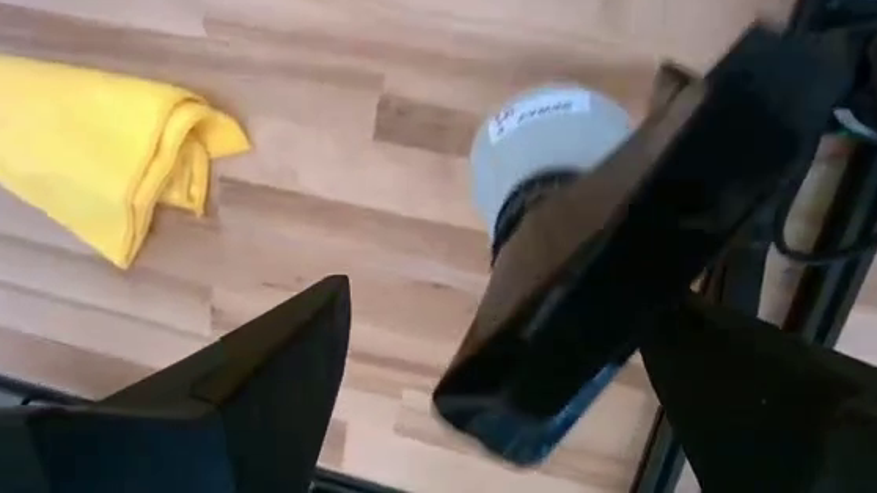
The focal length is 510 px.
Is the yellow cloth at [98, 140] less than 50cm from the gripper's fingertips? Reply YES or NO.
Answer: YES
